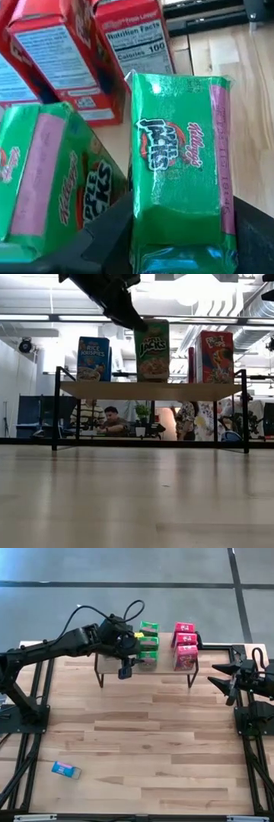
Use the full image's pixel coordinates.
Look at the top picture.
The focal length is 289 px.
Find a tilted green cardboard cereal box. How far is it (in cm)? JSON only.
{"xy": [182, 175], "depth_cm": 8.9}
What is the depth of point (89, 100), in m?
0.246
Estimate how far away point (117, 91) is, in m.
0.266
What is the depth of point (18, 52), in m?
0.204
